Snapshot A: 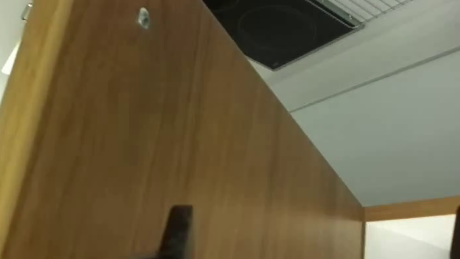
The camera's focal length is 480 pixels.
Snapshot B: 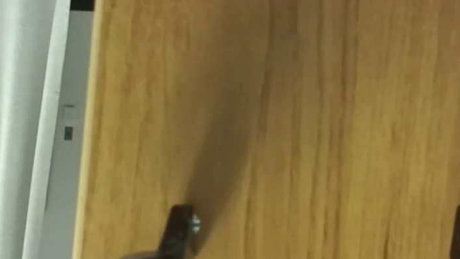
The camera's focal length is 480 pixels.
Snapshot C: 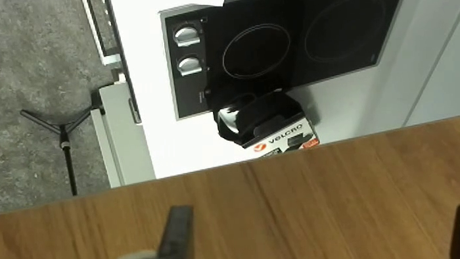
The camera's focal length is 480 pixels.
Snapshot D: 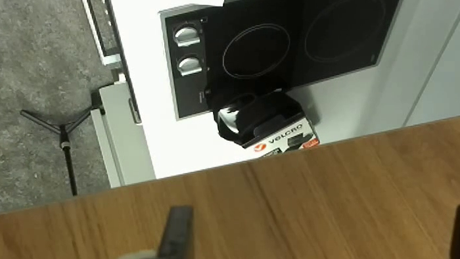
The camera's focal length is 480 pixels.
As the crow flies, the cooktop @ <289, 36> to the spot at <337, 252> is 73.5 cm.
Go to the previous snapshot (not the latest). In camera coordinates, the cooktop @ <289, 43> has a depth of 96.7 cm.
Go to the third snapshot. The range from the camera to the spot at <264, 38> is 93.5 cm.
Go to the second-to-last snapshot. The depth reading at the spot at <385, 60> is 111.2 cm.
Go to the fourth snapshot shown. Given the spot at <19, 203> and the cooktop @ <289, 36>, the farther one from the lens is the spot at <19, 203>.
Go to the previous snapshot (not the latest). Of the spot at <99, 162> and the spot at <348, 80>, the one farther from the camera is the spot at <99, 162>.
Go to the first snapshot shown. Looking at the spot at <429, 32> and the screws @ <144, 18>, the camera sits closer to the screws @ <144, 18>.
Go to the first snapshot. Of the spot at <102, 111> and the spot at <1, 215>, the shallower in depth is the spot at <1, 215>.
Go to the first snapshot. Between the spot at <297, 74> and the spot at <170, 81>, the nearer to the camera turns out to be the spot at <170, 81>.
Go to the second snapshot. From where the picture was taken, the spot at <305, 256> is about 16.6 cm away.
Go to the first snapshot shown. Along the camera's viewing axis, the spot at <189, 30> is 23.2 cm out.
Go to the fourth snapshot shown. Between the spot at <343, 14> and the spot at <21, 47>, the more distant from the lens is the spot at <21, 47>.
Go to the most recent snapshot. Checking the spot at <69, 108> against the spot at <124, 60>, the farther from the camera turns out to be the spot at <69, 108>.
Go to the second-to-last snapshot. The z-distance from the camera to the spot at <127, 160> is 176.5 cm.
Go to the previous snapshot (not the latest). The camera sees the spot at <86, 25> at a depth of 178.4 cm.
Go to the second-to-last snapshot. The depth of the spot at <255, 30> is 91.4 cm.
